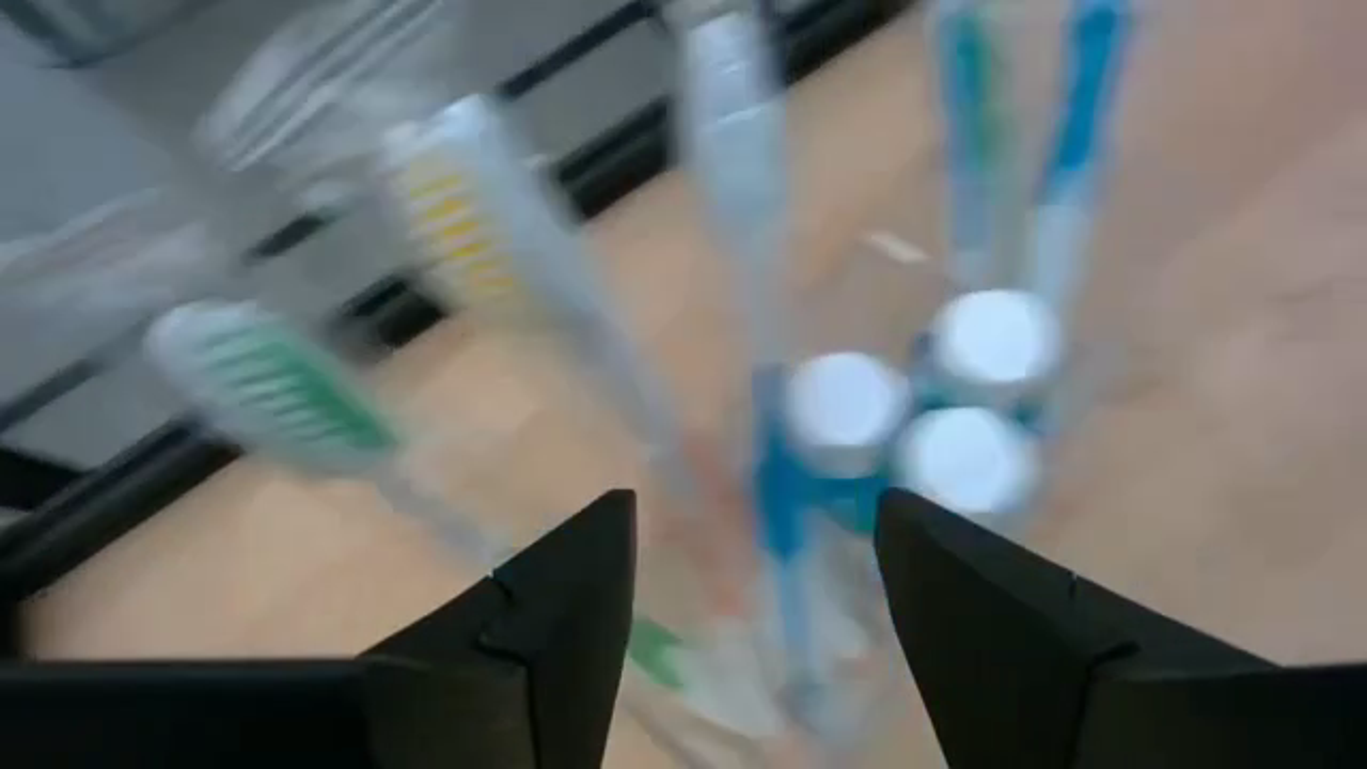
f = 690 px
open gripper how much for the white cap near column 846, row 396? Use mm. 23 mm.
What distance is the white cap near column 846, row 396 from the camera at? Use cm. 14.2 cm.
